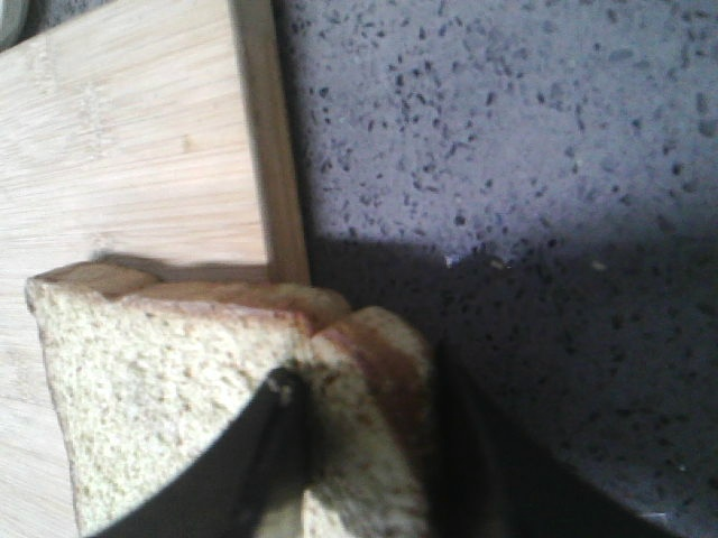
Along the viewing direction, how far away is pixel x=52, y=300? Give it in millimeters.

167 millimeters.

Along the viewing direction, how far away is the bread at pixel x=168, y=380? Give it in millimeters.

145 millimeters.

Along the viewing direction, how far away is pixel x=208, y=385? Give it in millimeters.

137 millimeters.

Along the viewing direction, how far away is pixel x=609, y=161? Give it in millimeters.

111 millimeters.

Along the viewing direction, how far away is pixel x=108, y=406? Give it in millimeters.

163 millimeters.

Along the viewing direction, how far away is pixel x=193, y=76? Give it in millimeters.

143 millimeters.

